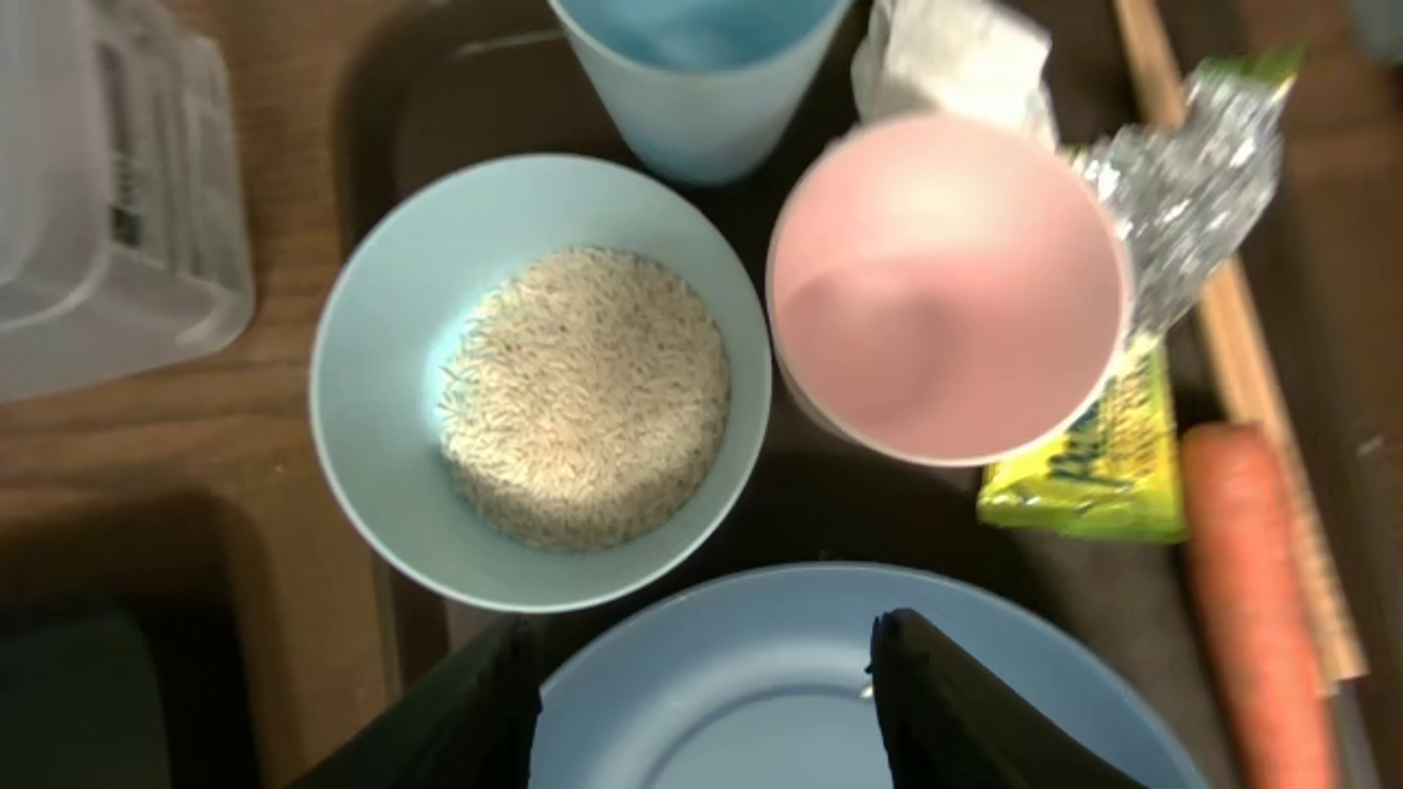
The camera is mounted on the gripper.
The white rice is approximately 92mm in width.
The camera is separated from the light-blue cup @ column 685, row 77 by 157mm.
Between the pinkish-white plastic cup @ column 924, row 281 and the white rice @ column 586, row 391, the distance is 106mm.
